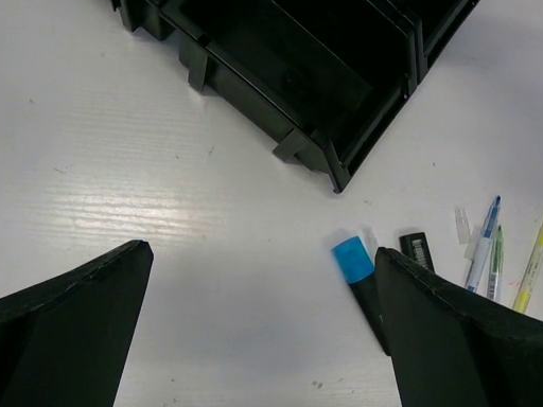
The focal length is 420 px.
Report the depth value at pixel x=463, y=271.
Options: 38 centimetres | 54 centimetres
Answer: 38 centimetres
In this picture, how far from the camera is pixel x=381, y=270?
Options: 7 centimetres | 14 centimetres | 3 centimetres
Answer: 14 centimetres
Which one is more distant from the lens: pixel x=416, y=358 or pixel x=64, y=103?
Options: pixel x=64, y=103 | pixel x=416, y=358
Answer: pixel x=64, y=103
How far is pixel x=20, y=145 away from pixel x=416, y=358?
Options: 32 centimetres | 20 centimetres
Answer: 32 centimetres
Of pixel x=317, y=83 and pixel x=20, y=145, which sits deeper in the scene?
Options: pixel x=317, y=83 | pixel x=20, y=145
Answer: pixel x=317, y=83
